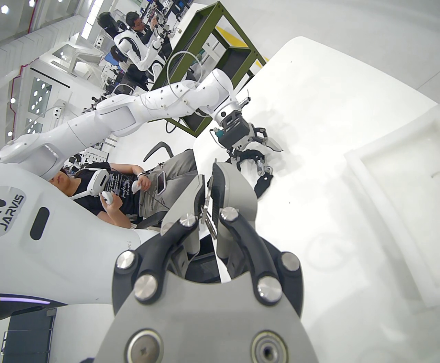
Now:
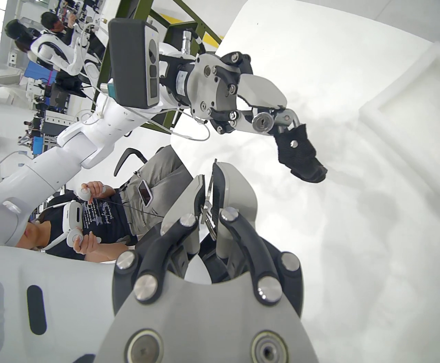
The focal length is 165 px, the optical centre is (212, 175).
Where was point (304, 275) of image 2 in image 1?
hidden
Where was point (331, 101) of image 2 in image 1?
[328, 143]
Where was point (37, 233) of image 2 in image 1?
[67, 183]
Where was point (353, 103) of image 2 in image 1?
[347, 150]
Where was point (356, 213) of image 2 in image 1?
[319, 253]
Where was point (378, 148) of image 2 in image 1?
[358, 197]
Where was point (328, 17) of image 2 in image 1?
[350, 67]
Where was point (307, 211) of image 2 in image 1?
[278, 237]
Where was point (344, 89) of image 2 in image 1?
[343, 134]
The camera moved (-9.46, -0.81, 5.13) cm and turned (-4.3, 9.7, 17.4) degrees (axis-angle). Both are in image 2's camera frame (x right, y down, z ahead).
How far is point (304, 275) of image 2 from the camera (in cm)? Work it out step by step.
In image 1: hidden, so can't triangulate
Estimated depth ≈ 35.4 cm
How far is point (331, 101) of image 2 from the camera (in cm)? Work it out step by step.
In image 1: (328, 143)
Lens distortion: too large to triangulate
Estimated depth ≈ 34.1 cm
